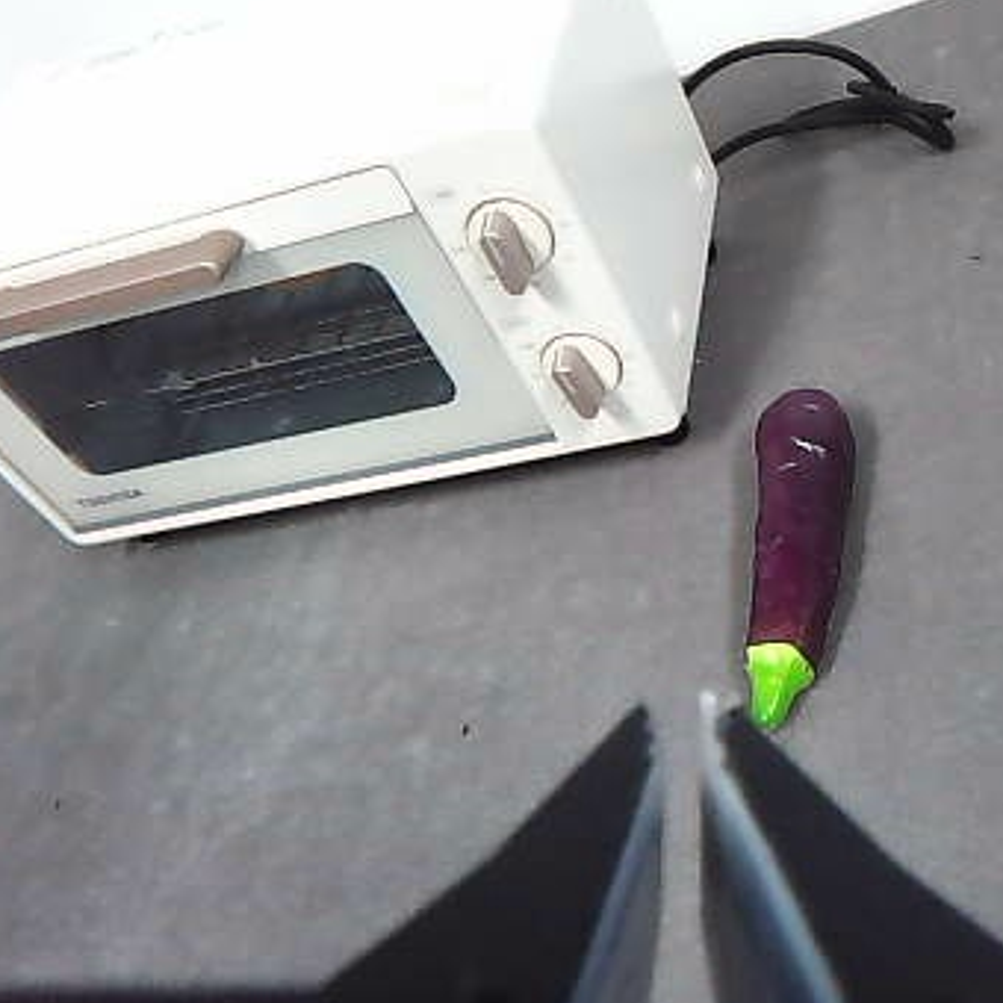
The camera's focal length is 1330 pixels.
Suppose the eggplant and a cup placed at the exact middle of the image trade positions. Which way does the cup travel, left or right? Answer: right
With the gripper at the image centre, which of its sides is less likely to bump the eggplant, left or right? Answer: left
